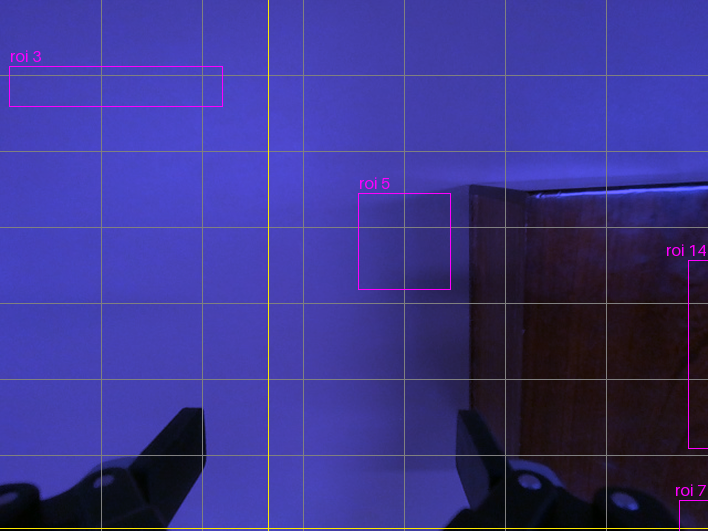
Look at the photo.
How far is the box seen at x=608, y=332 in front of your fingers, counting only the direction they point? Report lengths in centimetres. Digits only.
18.6
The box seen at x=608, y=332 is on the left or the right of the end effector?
right
